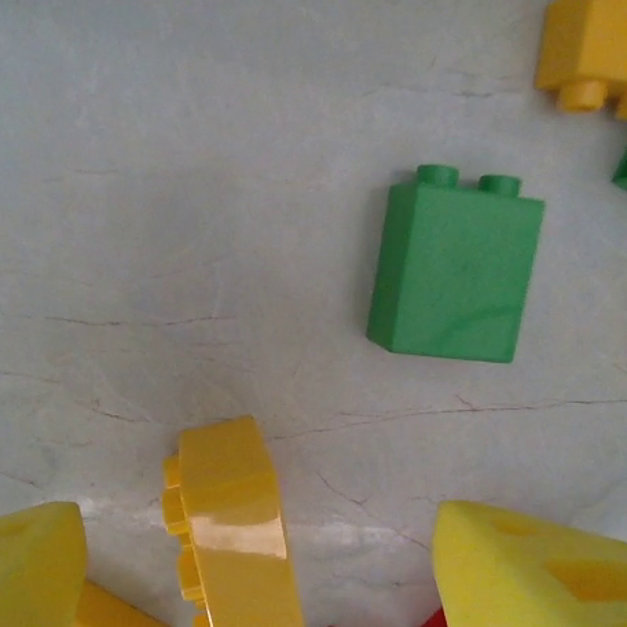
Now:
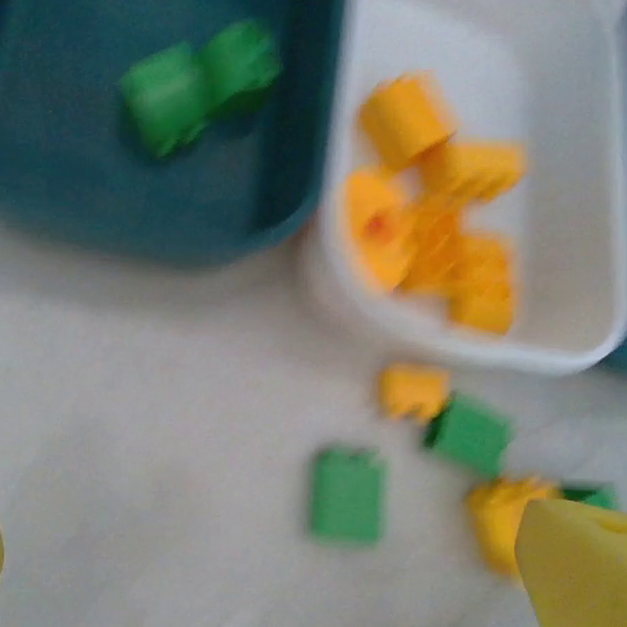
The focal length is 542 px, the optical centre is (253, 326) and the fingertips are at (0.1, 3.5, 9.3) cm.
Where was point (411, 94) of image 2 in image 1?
out of view
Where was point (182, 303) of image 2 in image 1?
out of view
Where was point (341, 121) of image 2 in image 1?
out of view
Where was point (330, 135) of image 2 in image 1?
out of view
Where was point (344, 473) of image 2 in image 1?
[450, 217]
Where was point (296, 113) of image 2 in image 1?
out of view
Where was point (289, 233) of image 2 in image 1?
out of view
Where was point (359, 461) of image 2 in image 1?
[488, 192]
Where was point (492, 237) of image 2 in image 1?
out of view
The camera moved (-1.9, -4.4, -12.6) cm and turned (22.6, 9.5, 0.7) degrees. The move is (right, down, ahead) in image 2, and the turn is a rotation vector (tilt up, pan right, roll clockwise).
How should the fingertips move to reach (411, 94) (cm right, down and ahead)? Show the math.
In image 1: out of view, so can't triangulate
Depth by eye: about 28.5 cm
Right of the camera = (x - centre x) * depth / focal length = (411 - 253) * 28.5 / 542 = 8.3 cm
Down from the camera = (y - centre y) * depth / focal length = (94 - 326) * 28.5 / 542 = -12.2 cm
Offset = (right, down, depth) - fingertips = (8.3, -12.2, 28.5) - (0.1, 3.5, 9.3) = (8.2, -15.7, 19.2) cm
If I closed now, would that point be between the fingertips? no
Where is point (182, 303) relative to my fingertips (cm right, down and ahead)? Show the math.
In image 1: out of view, so can't triangulate
Depth by eye: about 26.0 cm
Right of the camera = (x - centre x) * depth / focal length = (182 - 253) * 26.0 / 542 = -3.4 cm
Down from the camera = (y - centre y) * depth / focal length = (303 - 326) * 26.0 / 542 = -1.1 cm
Offset = (right, down, depth) - fingertips = (-3.4, -1.1, 26.0) - (0.1, 3.5, 9.3) = (-3.5, -4.6, 16.7) cm
If I closed now, would that point be between the fingertips? no
